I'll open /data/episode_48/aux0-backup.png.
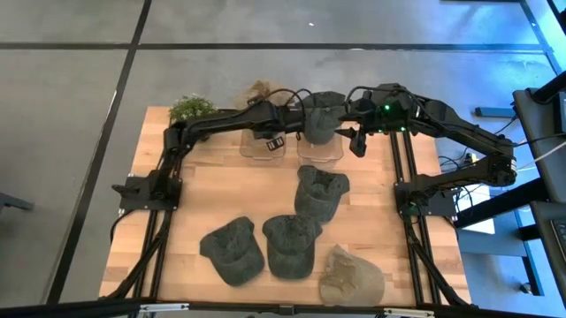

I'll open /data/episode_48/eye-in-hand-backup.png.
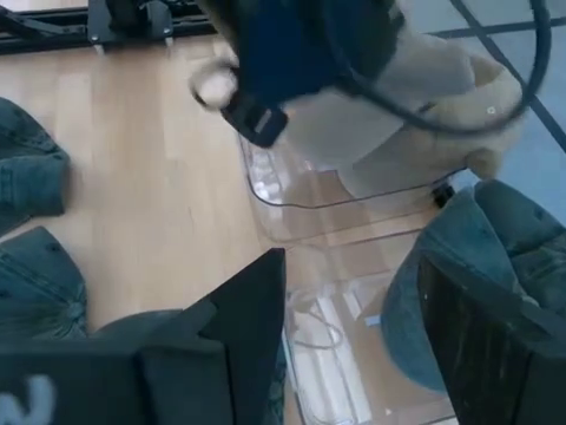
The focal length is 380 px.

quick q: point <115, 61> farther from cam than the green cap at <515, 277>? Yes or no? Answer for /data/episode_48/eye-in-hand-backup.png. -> yes
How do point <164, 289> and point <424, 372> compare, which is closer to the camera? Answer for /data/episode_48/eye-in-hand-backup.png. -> point <424, 372>
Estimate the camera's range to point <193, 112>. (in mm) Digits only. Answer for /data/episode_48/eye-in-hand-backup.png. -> 578
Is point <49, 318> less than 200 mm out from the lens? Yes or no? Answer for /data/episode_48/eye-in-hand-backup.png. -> no
